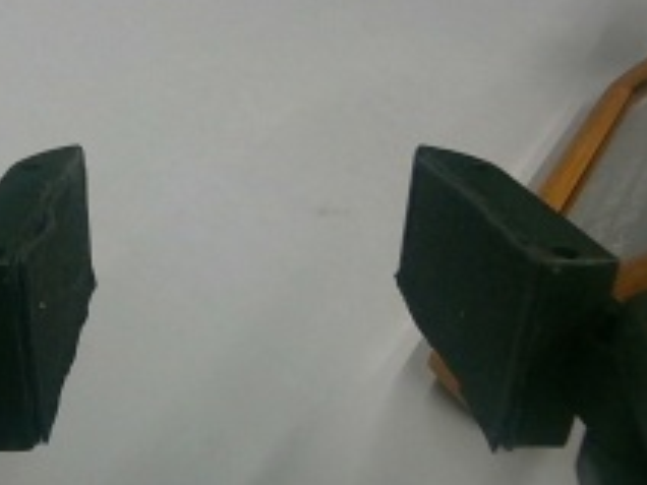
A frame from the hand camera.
**From the camera's point of view, which is nearer: the spot at (175, 163) or the spot at (639, 419)?**
spot at (639, 419)

**From the camera's point of view, which is nearer: the spot at (529, 74) or the spot at (50, 175)?**
spot at (50, 175)

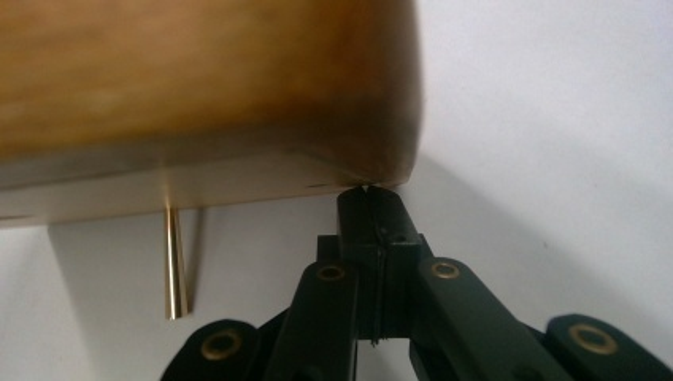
**From the camera's point of view, which is nearer: the spot at (421, 43) or the spot at (497, 278)?**
spot at (497, 278)

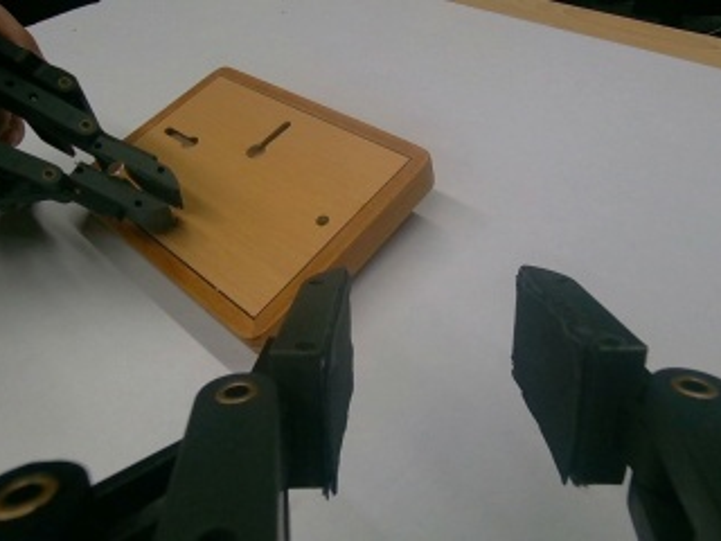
**From the camera's point of view, which is nearer: the spot at (582, 165) or the spot at (683, 237)?**
spot at (683, 237)

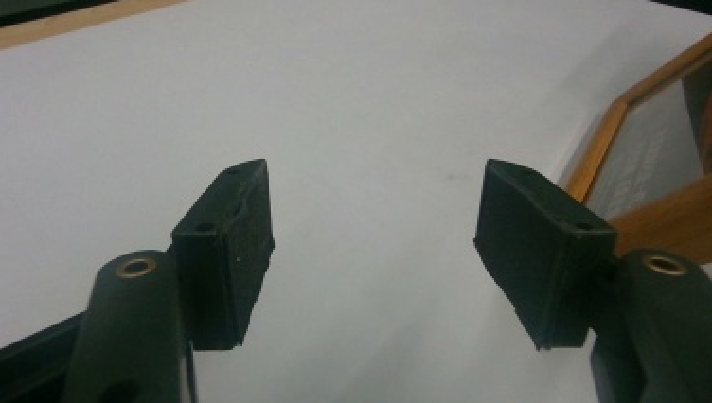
**From the camera's point of view, which is nearer: the spot at (584, 237) or the spot at (355, 277)?**
spot at (584, 237)

